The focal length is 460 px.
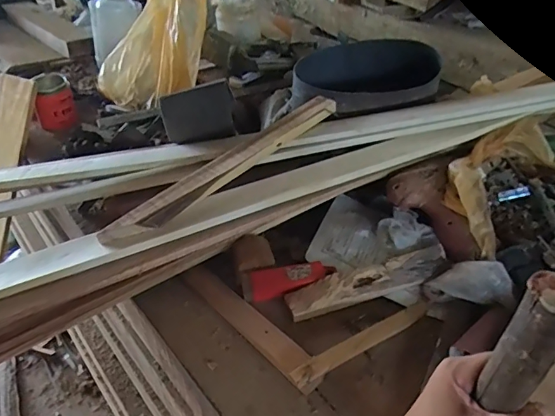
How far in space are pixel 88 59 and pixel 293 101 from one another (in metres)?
0.64

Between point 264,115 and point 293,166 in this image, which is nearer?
point 293,166

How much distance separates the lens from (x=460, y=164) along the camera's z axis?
615 millimetres

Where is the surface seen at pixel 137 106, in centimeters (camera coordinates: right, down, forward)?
(-28.5, -20.7, 92.3)

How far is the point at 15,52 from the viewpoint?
116.6cm

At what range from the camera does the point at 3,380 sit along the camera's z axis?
3.749ft

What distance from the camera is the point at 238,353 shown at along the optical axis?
513 millimetres

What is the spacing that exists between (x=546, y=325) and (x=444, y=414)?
0.312ft

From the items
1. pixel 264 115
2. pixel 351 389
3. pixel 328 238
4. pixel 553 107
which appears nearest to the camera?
pixel 351 389

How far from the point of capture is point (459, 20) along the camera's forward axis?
1142mm

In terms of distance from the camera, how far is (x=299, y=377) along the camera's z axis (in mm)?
463

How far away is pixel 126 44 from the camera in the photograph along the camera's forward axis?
3.062ft

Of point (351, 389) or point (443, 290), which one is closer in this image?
point (351, 389)

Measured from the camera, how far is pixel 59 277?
50.6 cm

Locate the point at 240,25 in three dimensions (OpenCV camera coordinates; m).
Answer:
(-0.083, -0.406, 1.014)

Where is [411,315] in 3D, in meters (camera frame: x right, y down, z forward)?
(0.162, 0.130, 0.550)

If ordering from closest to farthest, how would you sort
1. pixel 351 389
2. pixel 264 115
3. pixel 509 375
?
pixel 509 375 → pixel 351 389 → pixel 264 115

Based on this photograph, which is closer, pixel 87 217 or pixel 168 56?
pixel 87 217

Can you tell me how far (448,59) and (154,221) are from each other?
87.6 cm

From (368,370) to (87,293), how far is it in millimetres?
325

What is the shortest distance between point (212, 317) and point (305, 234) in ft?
0.61

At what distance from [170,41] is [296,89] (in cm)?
29.0

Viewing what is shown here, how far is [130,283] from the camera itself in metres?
0.55
